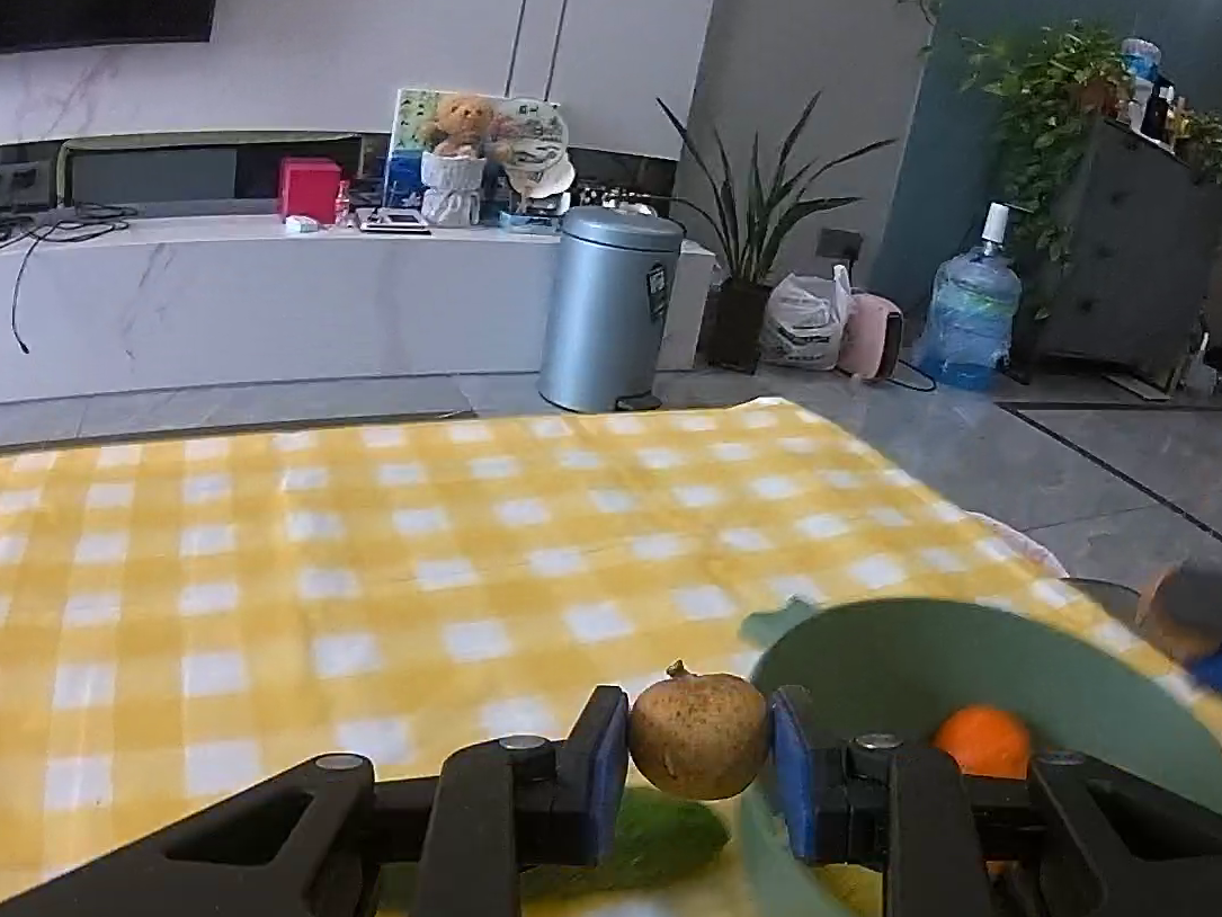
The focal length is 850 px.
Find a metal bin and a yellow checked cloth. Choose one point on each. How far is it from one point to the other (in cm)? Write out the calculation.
Metal bin: pixel (609, 306), depth ~ 158.0 cm
Yellow checked cloth: pixel (256, 602), depth ~ 35.5 cm
Gap across the image ~ 43.2 cm
Depth gap = 158.0 - 35.5 = 122.5 cm
Straight-line distance = sqrt(gap across the image**2 + depth gap**2) = sqrt(43.2**2 + 122.5**2) = 129.9 cm
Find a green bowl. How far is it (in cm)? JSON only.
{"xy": [930, 652], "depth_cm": 33.0}
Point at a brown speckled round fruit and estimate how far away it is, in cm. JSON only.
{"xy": [699, 735], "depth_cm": 13.4}
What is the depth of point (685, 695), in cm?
13.9
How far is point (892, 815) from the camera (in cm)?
8.5
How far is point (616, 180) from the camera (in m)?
1.95
